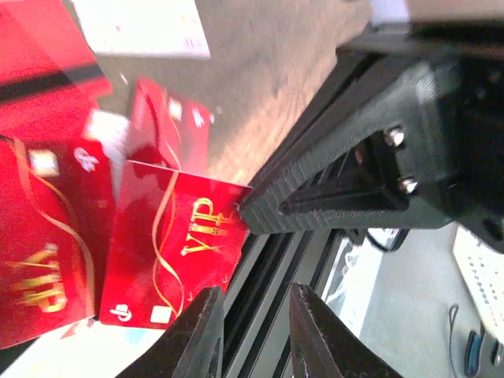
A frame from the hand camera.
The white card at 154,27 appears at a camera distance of 7.8 inches.
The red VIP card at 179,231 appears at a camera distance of 5.0 inches.
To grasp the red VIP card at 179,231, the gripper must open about 2.1 inches.
